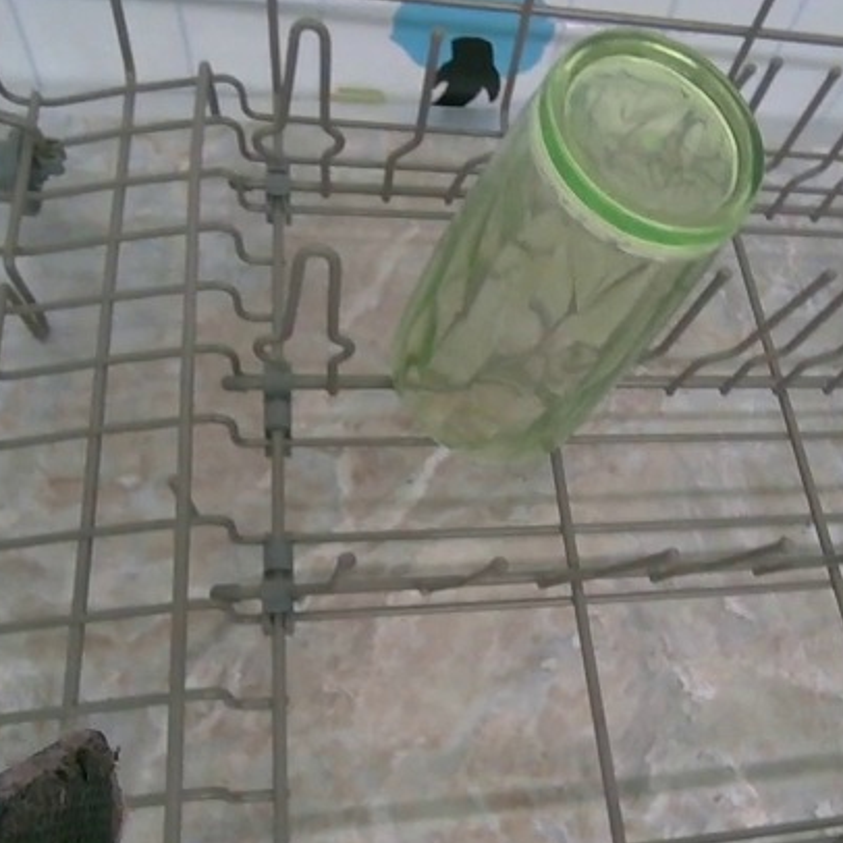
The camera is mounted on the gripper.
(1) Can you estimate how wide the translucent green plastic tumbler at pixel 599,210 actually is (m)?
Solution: Approx. 0.066 m.
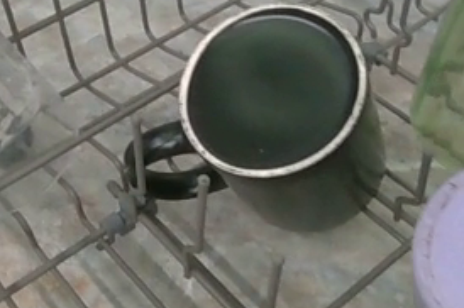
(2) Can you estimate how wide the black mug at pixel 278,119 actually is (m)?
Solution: Approx. 0.094 m.
